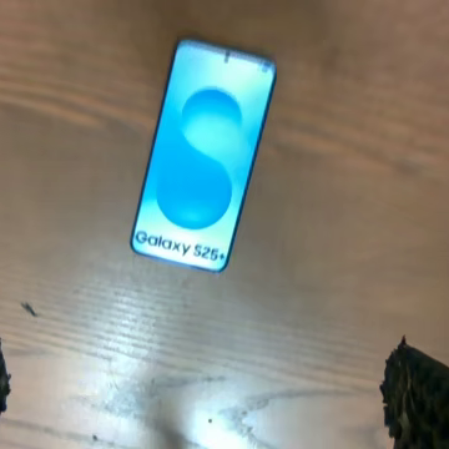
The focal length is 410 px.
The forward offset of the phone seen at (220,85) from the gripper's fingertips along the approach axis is 23.0 cm.
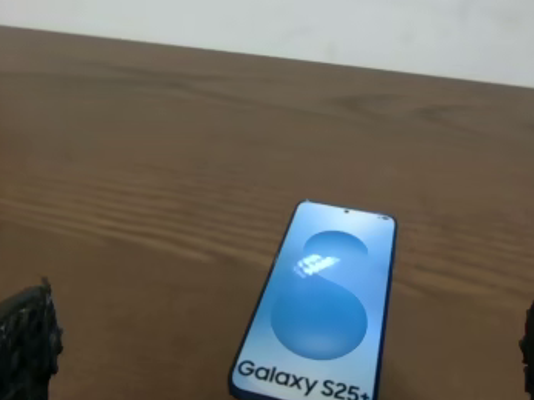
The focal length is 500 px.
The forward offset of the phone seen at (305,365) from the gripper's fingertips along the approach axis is 11.3 cm.
